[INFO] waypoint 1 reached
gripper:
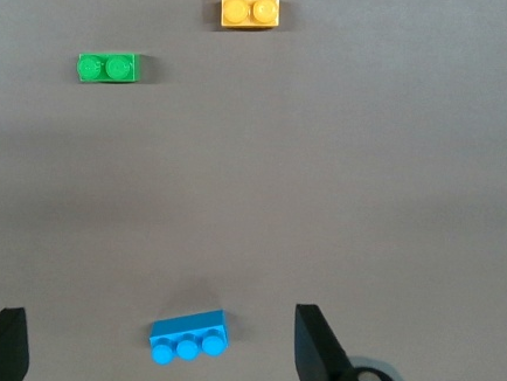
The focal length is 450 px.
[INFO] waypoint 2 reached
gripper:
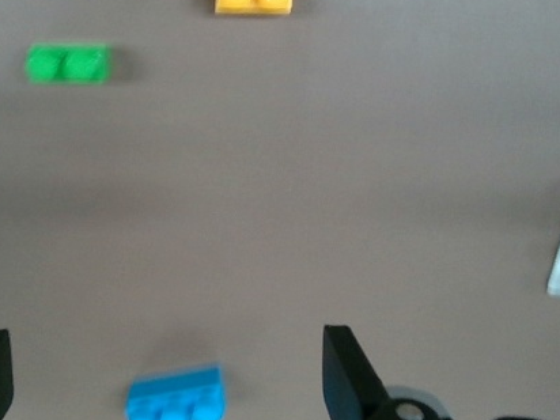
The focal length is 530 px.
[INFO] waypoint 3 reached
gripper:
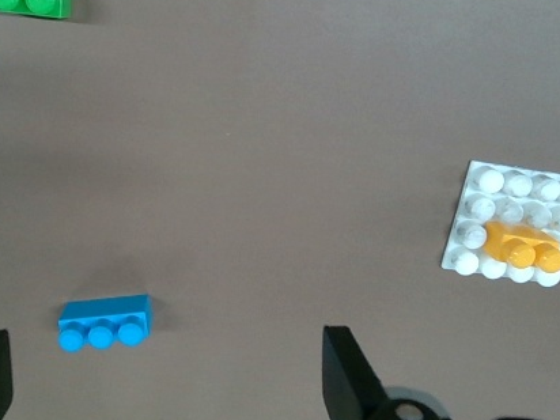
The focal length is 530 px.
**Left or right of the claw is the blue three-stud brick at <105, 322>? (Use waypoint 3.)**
Left

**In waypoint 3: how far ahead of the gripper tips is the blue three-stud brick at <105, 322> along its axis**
~37.9 centimetres

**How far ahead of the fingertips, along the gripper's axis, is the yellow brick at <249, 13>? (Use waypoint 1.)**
~34.5 centimetres

